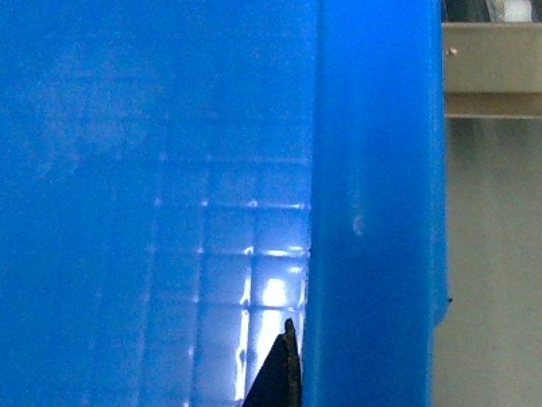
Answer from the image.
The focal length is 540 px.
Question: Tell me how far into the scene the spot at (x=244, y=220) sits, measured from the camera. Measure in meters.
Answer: 0.244

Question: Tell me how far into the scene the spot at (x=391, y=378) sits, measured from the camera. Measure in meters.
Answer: 0.066

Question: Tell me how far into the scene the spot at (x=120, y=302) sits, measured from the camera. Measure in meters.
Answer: 0.220

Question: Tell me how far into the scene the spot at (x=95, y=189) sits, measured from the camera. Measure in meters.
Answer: 0.237

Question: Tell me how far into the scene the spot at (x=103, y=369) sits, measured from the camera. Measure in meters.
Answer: 0.217

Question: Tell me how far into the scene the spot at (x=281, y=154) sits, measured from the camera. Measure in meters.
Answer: 0.263

